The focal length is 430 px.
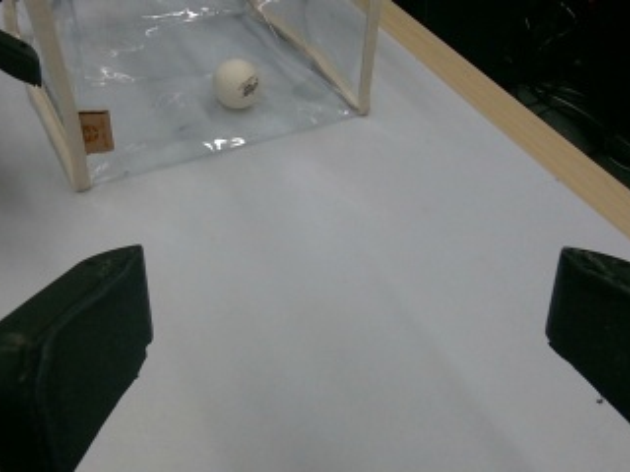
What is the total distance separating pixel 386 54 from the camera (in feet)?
1.535

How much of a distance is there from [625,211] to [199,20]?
45.7 centimetres

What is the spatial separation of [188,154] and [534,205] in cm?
28.1

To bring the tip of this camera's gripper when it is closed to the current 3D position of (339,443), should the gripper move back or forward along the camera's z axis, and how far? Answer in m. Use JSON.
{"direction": "forward", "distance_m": 0.105}

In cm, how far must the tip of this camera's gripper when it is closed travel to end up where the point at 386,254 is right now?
18.9

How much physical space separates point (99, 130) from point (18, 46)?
59 millimetres

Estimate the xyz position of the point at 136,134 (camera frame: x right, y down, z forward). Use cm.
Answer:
(-13.8, -7.8, 32.9)

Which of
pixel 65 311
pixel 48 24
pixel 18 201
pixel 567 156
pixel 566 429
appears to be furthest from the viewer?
pixel 567 156

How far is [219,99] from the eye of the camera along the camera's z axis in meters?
0.367

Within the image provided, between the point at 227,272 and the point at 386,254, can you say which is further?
the point at 386,254

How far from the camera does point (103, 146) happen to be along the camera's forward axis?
27.3 cm

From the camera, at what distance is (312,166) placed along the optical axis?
0.339 m

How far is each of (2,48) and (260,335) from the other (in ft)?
0.712

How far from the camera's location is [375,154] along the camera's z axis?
0.360 meters

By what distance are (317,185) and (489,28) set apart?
1450 millimetres

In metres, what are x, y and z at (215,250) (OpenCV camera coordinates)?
(-0.064, 0.010, 0.275)

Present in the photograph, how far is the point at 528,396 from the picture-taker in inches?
9.80

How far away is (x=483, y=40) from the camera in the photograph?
4.916 feet

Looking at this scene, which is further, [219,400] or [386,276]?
[386,276]

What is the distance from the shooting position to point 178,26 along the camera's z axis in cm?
43.2

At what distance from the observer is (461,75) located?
1.640 ft

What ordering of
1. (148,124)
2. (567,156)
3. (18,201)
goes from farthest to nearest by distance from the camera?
(567,156) → (148,124) → (18,201)

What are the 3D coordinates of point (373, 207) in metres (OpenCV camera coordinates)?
(0.043, -0.021, 0.322)

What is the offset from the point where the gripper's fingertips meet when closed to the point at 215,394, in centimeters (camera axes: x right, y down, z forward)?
(-6.0, 7.6, 10.9)

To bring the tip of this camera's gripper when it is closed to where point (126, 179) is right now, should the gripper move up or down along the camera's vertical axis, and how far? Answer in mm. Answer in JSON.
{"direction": "up", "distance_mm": 46}

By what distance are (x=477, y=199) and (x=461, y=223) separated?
0.108ft

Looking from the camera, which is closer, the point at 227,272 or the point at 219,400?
the point at 219,400
